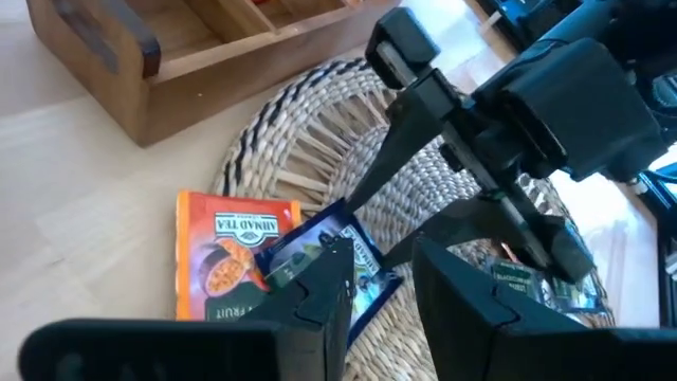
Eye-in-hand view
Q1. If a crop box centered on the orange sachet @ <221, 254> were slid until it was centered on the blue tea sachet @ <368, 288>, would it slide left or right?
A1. right

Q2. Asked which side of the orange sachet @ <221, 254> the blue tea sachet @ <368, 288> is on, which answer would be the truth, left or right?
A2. right

